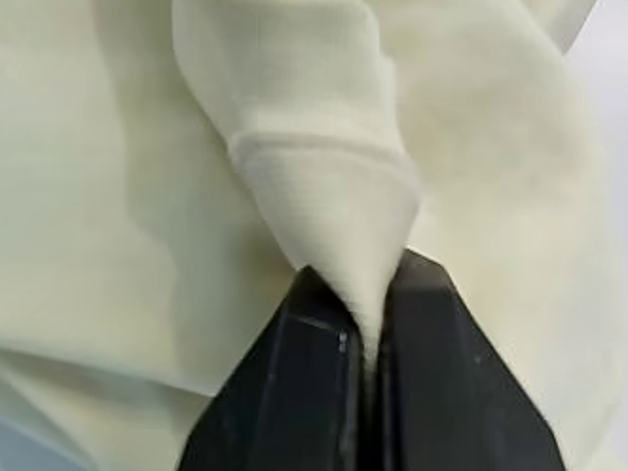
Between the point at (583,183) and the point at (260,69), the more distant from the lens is the point at (583,183).
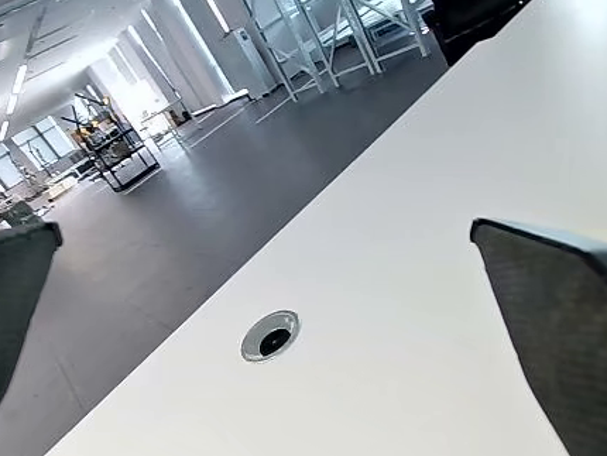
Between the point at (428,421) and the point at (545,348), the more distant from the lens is the point at (428,421).
